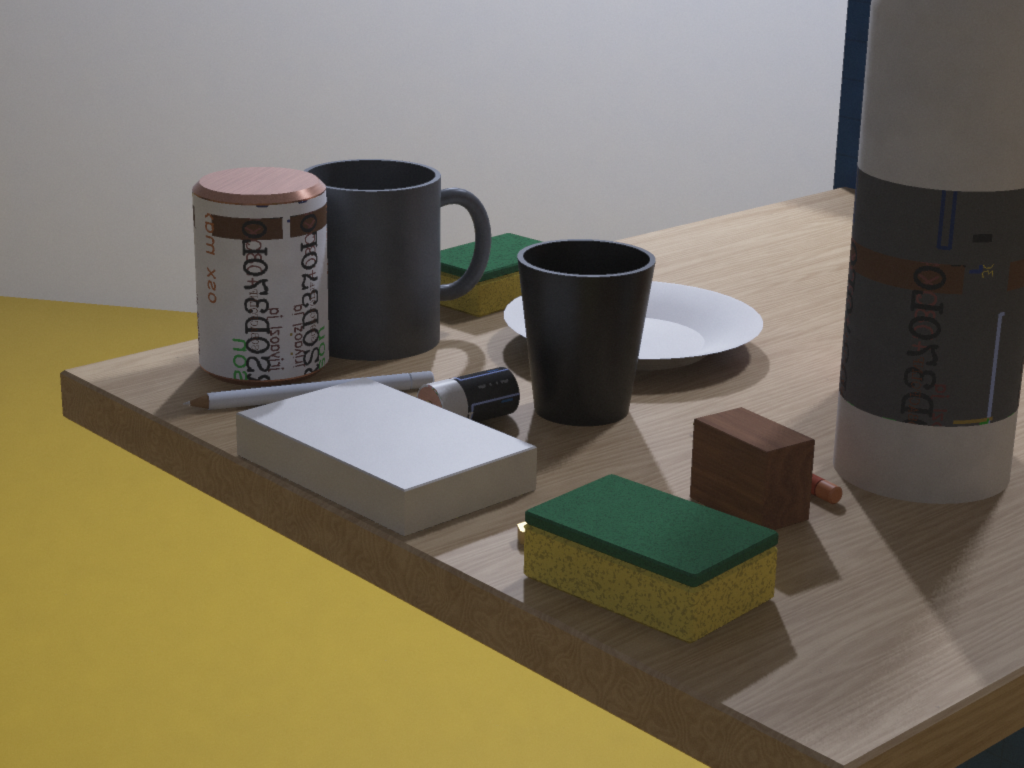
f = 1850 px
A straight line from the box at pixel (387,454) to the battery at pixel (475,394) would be 104 mm long.
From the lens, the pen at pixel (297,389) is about 1009 mm away.
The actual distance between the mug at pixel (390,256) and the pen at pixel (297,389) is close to 104 mm.
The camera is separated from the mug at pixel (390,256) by 1060 mm.
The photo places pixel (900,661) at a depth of 743 mm.
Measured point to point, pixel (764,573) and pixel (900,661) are 70 mm apart.
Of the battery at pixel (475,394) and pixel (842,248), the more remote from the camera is pixel (842,248).
